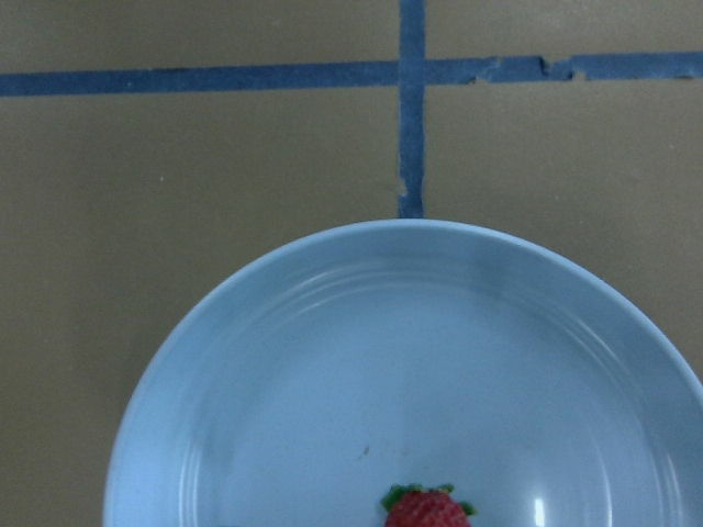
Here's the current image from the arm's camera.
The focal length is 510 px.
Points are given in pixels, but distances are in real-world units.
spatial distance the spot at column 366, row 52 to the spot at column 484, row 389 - 13.3 cm
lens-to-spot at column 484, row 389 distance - 17.9 cm
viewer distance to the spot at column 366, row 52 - 19.4 cm
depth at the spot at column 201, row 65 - 20.1 cm
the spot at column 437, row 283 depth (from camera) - 17.8 cm
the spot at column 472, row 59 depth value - 19.0 cm
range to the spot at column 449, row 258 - 17.1 cm
